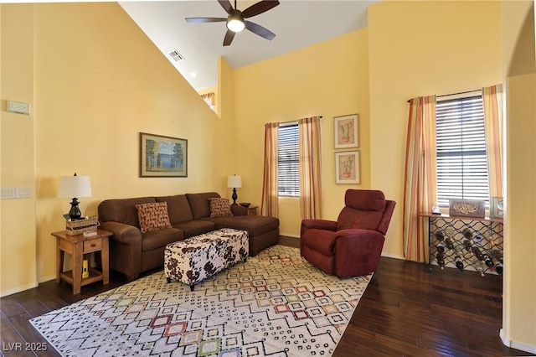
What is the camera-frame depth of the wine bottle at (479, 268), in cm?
299.2
